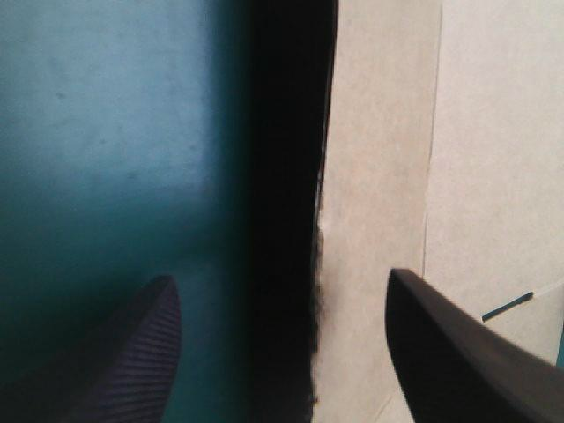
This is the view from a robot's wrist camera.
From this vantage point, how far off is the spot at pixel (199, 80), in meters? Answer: ~0.13 meters.
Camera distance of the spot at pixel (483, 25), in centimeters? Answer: ~22 centimeters.
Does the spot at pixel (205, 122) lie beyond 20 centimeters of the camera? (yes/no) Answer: No.
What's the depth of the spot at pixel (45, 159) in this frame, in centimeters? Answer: ~11 centimeters.
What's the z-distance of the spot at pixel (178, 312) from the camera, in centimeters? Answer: ~12 centimeters.
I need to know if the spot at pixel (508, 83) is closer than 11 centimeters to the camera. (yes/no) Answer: No.
